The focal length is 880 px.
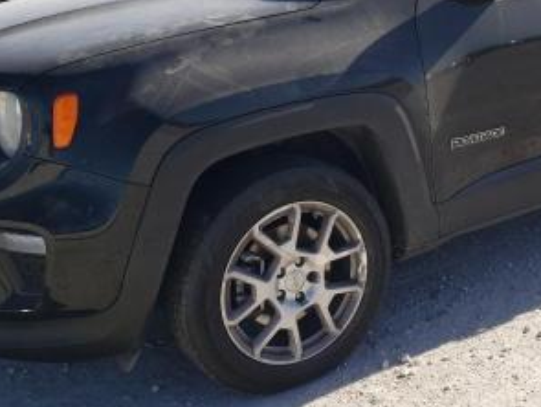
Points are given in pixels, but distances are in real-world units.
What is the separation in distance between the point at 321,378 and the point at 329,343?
0.14m

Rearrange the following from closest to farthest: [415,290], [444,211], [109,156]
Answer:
[109,156]
[444,211]
[415,290]

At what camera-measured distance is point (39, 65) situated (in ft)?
9.35

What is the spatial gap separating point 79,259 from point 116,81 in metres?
0.55

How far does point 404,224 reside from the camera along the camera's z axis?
329cm

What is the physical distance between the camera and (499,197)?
346 centimetres

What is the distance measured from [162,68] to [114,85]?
0.16m

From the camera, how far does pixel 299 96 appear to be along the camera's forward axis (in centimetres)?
293

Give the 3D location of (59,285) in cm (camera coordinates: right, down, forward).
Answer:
(-64, 24, 283)

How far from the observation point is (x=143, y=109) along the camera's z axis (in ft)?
9.04

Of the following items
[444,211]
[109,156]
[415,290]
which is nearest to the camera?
[109,156]

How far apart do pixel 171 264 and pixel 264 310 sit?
1.34 feet

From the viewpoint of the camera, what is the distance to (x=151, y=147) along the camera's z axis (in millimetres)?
2755

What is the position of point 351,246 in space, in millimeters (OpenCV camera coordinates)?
(295, 156, 3222)

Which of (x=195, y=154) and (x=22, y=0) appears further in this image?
(x=22, y=0)

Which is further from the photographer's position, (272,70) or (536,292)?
(536,292)

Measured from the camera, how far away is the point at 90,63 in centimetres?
282

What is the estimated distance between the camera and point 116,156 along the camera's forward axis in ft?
9.01

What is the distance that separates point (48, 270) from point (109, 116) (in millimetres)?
505

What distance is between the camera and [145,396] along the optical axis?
3375 millimetres

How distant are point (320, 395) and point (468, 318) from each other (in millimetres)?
785

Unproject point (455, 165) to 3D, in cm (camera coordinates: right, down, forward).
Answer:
(70, -14, 331)

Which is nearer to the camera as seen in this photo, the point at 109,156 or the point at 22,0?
the point at 109,156
